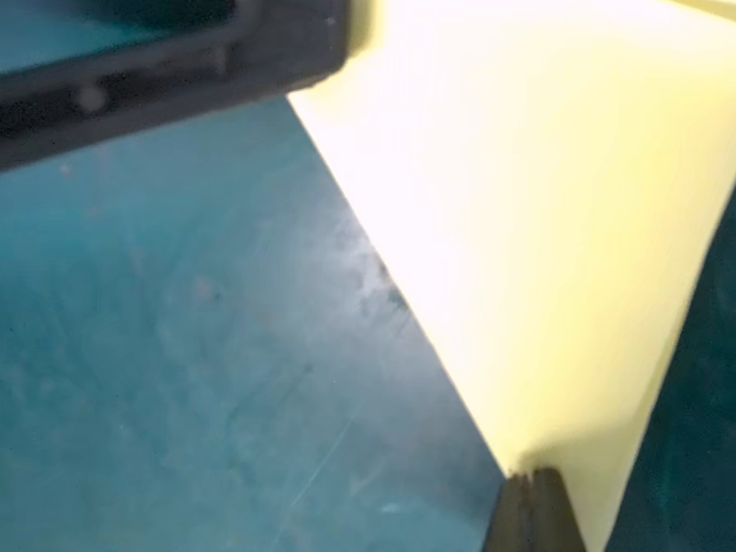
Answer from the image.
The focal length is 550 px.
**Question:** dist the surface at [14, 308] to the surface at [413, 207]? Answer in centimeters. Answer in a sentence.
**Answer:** I get 11.3 cm.

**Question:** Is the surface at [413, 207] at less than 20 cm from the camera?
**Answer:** yes

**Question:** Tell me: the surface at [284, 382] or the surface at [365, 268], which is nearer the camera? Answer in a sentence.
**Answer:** The surface at [365, 268] is the nearer one.

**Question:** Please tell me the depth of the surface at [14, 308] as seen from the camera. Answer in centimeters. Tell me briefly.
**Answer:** Looks like 16.0 cm.

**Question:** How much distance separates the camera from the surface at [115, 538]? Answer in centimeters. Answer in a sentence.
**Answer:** It's roughly 17.4 cm from the lens.

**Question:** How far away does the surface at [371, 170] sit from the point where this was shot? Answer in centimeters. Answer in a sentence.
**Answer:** It's roughly 9.3 cm from the lens.

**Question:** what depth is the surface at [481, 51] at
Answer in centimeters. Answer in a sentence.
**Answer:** The surface at [481, 51] sits about 7.5 cm away.

